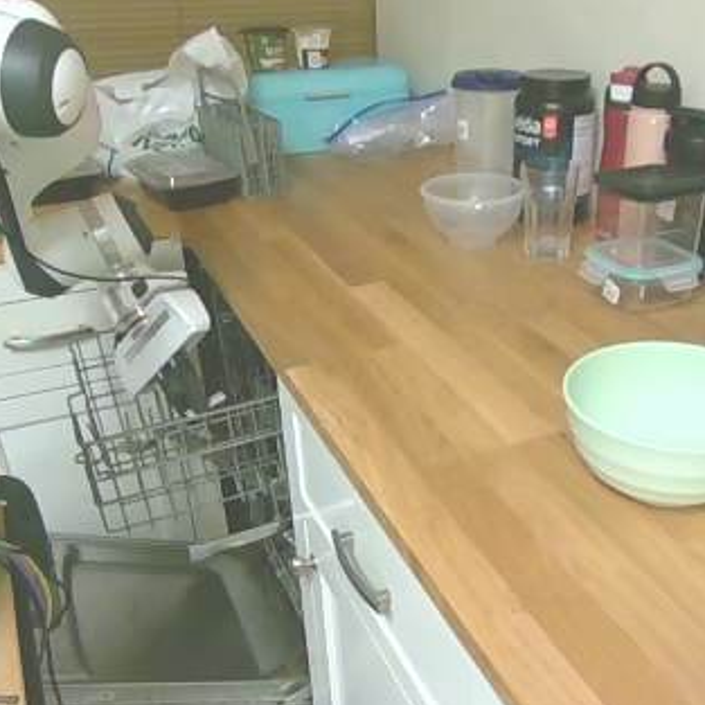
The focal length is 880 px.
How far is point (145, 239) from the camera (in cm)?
117.6
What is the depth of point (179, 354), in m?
1.22
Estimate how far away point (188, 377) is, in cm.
122.4
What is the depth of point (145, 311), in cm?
120.3
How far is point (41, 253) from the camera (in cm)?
110.4
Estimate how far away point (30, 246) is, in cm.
108.2
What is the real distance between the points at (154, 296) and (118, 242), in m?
0.08
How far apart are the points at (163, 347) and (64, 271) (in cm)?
16.1
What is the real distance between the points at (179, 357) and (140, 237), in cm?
16.9
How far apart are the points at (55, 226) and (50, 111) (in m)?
0.36
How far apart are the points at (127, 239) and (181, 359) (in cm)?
17.6
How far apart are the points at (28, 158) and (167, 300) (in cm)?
26.9
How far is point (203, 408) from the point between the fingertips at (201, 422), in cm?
1.9
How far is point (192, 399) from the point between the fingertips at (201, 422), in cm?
3.5
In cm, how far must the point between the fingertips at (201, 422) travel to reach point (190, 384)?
5.6
